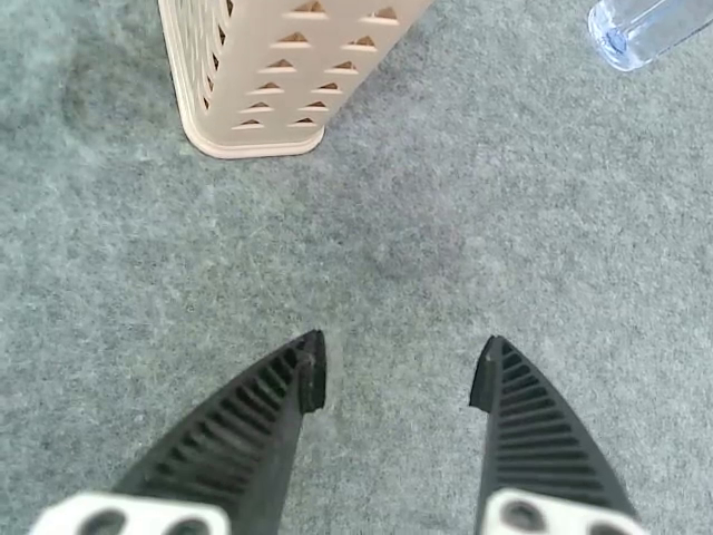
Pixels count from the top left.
pixel column 673, row 273 farther than pixel column 393, row 236 by	0.097m
pixel column 661, row 449 farther than pixel column 246, row 74 by	0.145m
pixel column 477, row 418 farther than pixel column 306, row 107 by	0.056m
sensor-to-pixel column 233, row 85 distance	0.193m
